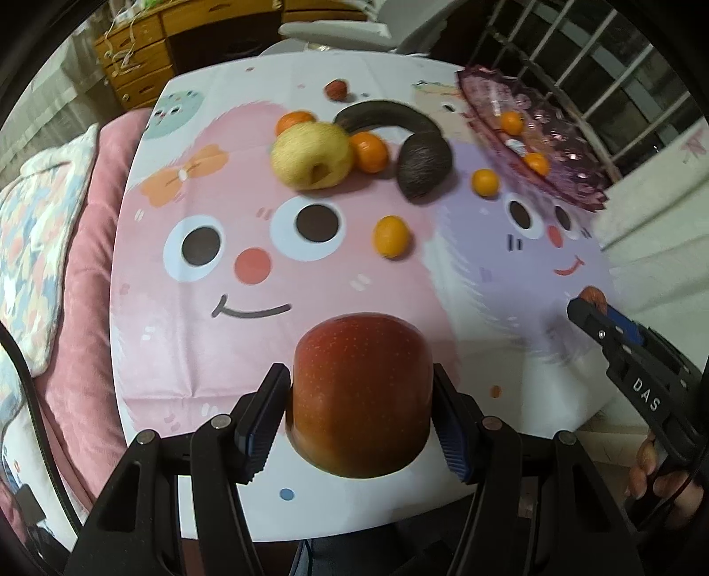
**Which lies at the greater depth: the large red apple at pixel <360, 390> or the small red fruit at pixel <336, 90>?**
The small red fruit.

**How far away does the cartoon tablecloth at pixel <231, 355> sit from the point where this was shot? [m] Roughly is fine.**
About 0.20 meters.

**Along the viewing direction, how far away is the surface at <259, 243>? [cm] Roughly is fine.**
Approximately 23 centimeters.

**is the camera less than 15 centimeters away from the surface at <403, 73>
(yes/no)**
No

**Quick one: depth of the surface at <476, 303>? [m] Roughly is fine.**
Its depth is about 0.24 meters.

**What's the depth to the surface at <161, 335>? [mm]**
Maybe 198 millimeters.

